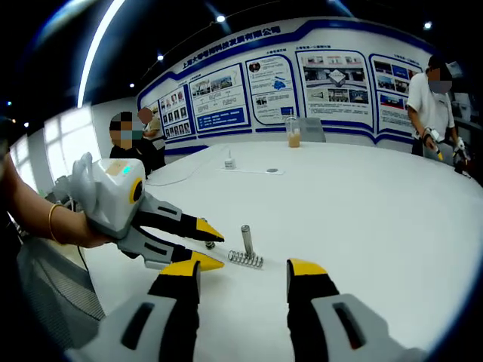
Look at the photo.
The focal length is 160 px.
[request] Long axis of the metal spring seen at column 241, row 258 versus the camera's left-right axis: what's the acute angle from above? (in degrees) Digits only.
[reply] 23
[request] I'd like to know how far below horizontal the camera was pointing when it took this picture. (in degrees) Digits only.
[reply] 22
